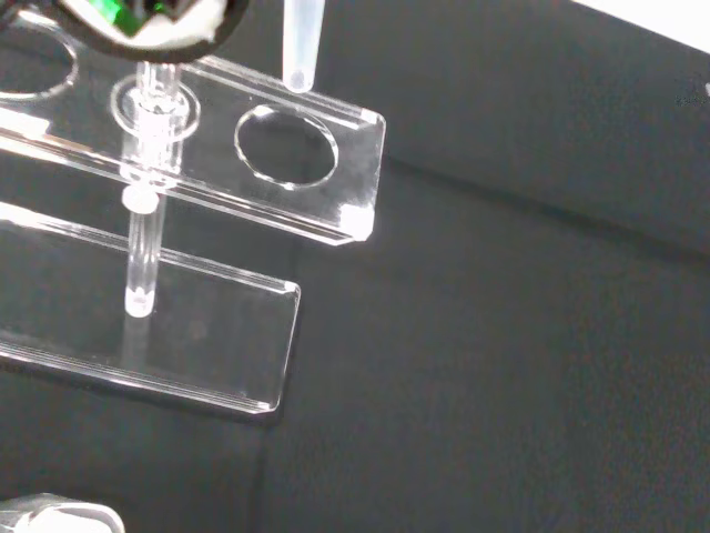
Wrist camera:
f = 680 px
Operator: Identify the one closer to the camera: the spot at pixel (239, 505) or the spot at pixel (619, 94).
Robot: The nearer one is the spot at pixel (239, 505).
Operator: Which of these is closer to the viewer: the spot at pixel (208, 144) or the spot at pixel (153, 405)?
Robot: the spot at pixel (208, 144)
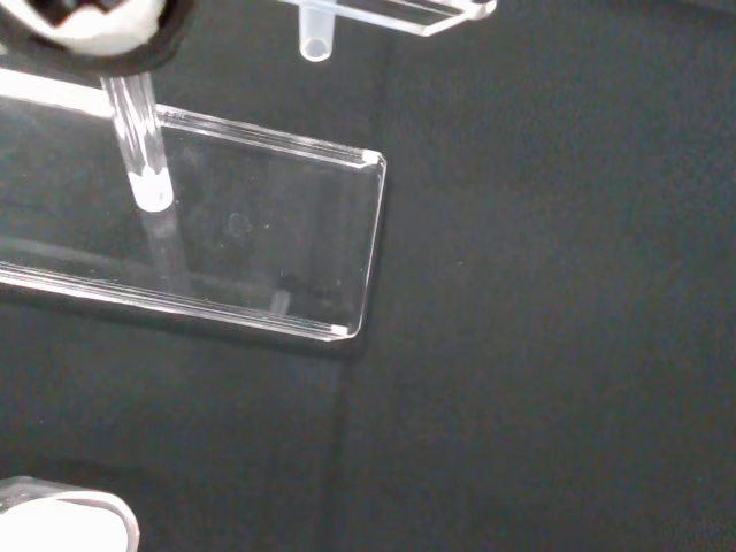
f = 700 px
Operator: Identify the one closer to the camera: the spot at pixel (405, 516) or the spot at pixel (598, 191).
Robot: The nearer one is the spot at pixel (405, 516).
